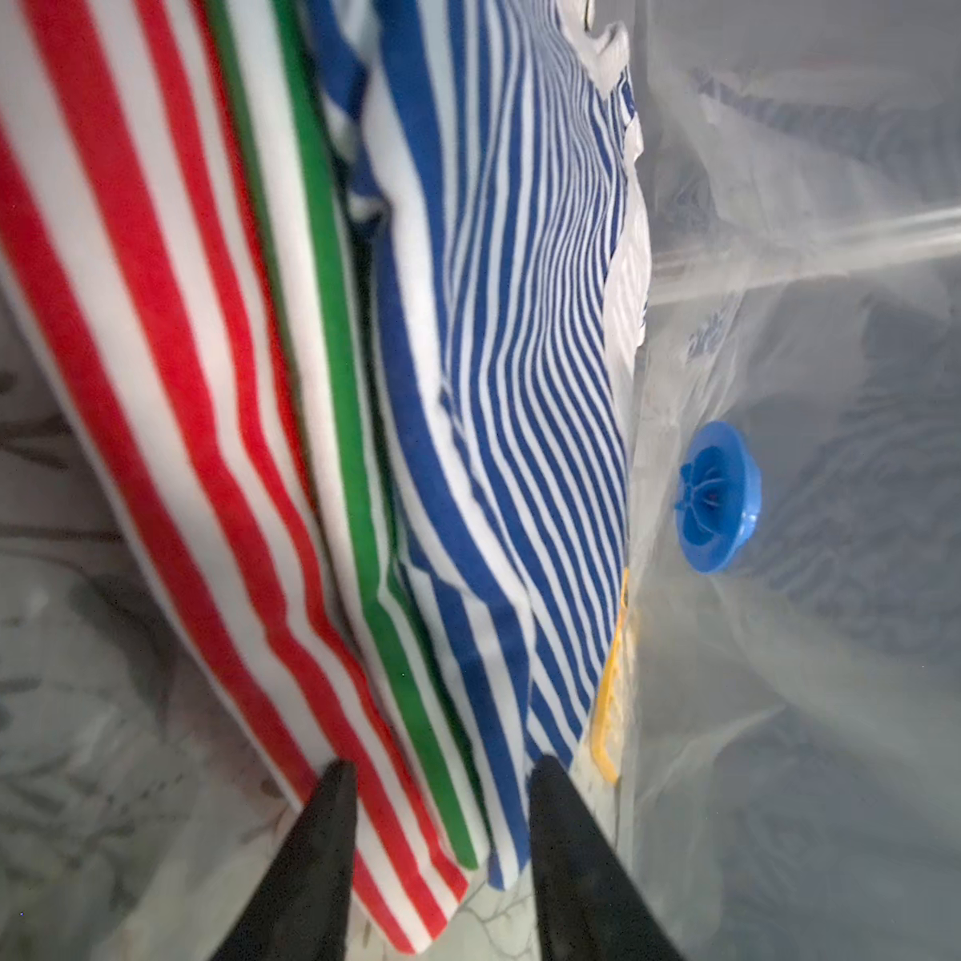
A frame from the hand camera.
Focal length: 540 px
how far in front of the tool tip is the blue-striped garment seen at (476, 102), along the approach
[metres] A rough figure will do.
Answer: 0.03
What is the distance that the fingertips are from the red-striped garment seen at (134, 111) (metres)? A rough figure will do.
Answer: 0.10
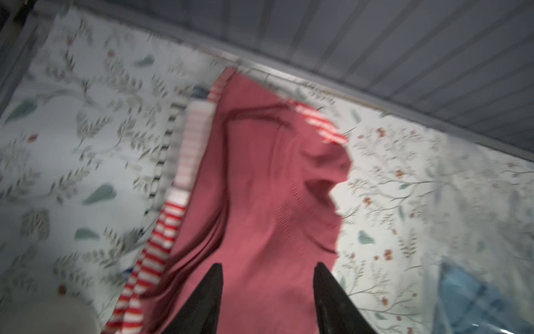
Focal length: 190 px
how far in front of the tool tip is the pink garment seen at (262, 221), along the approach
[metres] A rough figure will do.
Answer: 0.09
